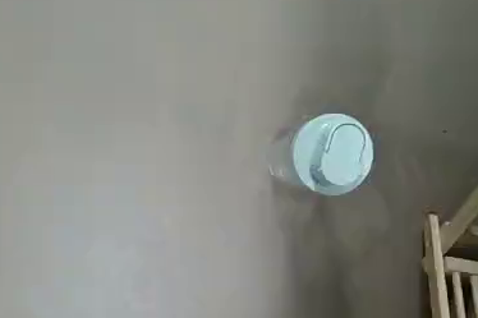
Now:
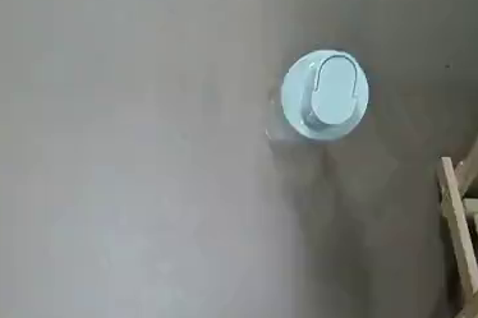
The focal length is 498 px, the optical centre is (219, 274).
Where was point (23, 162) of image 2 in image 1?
[34, 165]
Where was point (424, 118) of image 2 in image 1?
[419, 176]
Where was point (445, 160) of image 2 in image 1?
[432, 217]
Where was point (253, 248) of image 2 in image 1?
[243, 276]
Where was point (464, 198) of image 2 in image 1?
[445, 256]
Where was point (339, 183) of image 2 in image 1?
[332, 225]
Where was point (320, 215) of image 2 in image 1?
[310, 252]
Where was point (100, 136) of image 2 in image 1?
[112, 150]
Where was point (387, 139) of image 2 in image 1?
[382, 191]
